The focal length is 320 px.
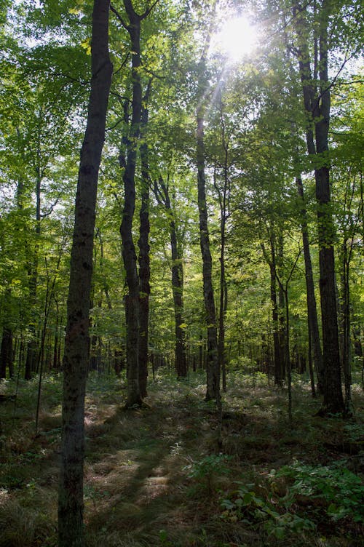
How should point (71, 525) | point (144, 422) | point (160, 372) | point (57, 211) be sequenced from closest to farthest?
point (71, 525) → point (144, 422) → point (57, 211) → point (160, 372)

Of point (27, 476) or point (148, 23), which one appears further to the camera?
point (148, 23)

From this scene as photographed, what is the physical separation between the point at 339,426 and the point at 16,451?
7025 millimetres

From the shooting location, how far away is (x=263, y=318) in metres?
17.3

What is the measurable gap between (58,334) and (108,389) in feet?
10.8

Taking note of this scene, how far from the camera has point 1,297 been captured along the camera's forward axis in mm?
12703

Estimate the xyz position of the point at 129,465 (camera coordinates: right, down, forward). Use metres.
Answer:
(-0.93, 3.46, 5.83)

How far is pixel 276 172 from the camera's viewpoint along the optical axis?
7.74 m

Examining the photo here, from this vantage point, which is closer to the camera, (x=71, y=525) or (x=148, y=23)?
(x=71, y=525)

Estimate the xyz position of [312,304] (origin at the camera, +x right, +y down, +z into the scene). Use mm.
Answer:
(4933, 1168, 12258)

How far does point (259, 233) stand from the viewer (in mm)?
7844

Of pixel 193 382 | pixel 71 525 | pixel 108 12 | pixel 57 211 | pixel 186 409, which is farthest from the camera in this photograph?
pixel 57 211

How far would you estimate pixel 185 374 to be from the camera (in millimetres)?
18500

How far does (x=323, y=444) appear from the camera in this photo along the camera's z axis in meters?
6.30

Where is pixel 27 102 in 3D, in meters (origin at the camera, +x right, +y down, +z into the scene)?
(-5.23, -5.77, 10.98)

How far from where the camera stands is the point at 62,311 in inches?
669

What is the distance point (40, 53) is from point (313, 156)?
8473 millimetres

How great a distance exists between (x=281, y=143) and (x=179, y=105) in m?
2.82

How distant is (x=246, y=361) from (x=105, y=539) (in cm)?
1665

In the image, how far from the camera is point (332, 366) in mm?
8719

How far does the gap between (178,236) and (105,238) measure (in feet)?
29.6

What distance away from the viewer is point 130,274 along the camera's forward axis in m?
10.6

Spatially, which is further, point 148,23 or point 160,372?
point 160,372
